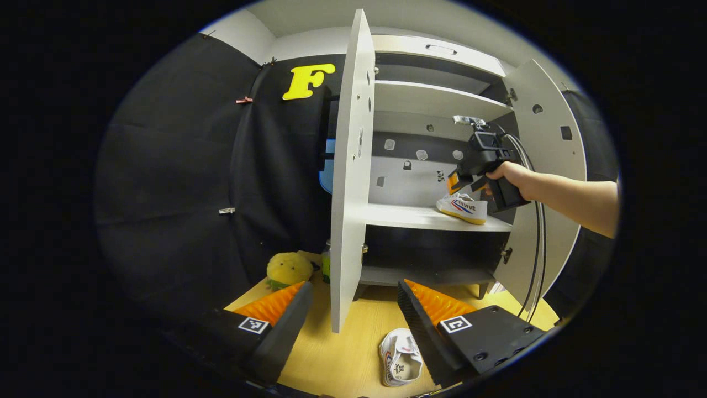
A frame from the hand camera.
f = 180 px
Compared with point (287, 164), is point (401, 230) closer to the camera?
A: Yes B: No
A: Yes
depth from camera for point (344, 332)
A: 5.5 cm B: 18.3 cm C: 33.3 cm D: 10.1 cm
C: 33.3 cm
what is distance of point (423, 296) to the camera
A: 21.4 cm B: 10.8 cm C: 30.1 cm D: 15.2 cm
B: 10.8 cm
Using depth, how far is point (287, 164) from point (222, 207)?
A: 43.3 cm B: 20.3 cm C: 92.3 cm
A: 43.3 cm
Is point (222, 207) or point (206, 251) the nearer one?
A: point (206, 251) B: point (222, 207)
A: point (206, 251)
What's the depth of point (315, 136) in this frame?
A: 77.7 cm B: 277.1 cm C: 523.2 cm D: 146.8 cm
A: 77.7 cm
